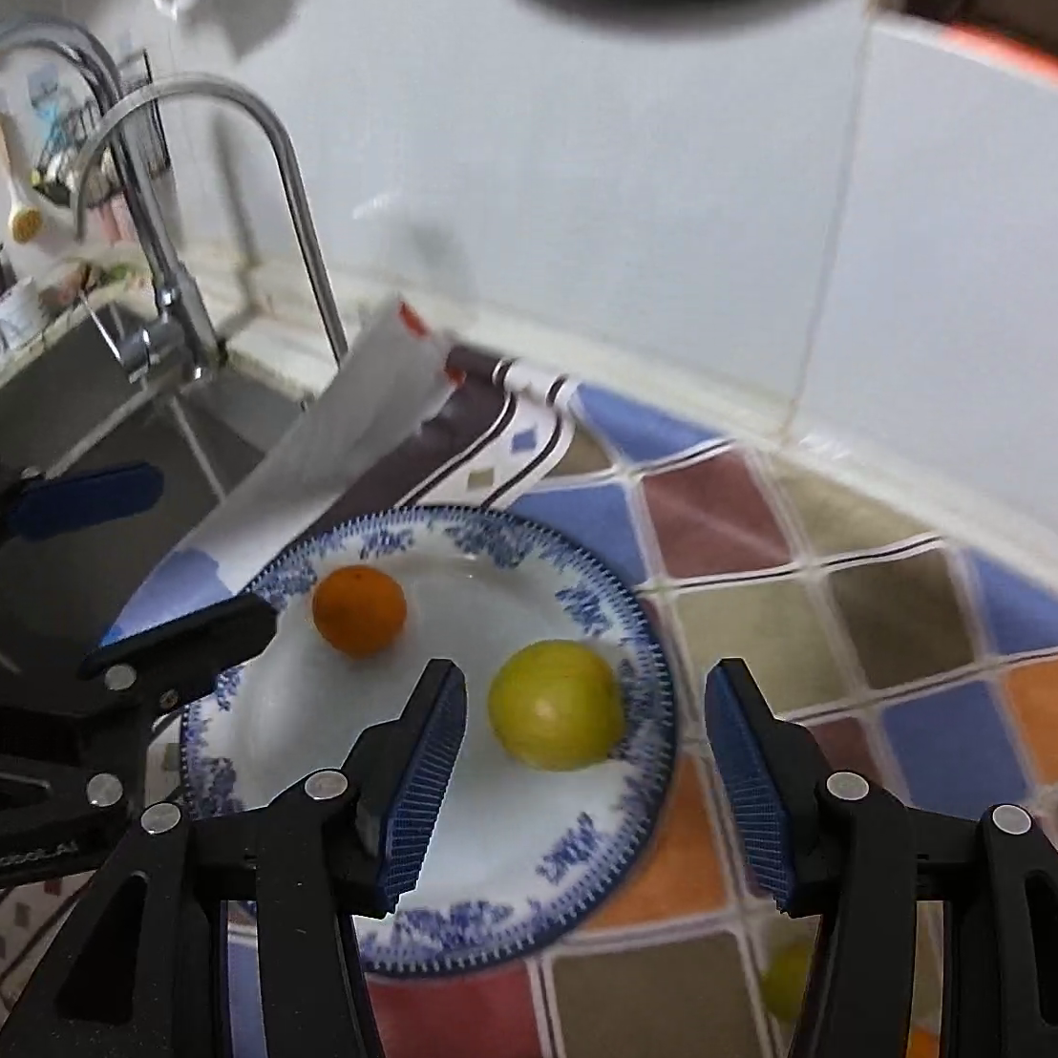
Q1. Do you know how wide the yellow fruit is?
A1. 49 millimeters

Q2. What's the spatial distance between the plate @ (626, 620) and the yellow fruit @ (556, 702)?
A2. 68 millimeters

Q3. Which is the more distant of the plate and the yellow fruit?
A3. The plate

